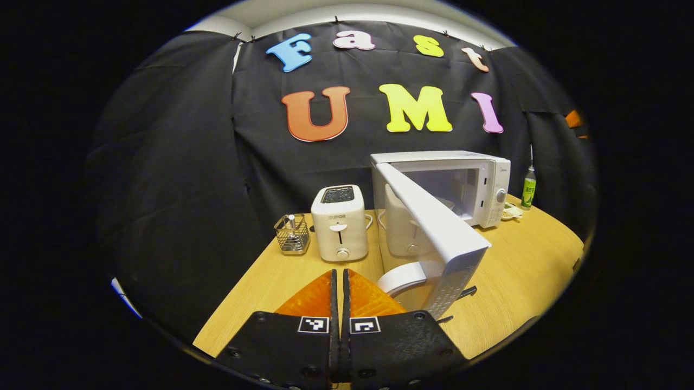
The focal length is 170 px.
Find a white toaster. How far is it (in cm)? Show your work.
Location: (340, 222)
Edge pixels: (313, 228), (366, 220)
Size in pixels = √((366 - 313)² + (228 - 220)²) = 54 px
Physical size ≈ 11.1 cm
Depth = focal length · physical size / size in pixels = 170 · 11.1 / 54 = 34.9 cm
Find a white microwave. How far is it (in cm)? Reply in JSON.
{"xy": [488, 179], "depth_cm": 34.7}
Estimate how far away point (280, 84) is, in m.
0.576
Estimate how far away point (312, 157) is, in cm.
67.0
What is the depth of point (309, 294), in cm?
9.6
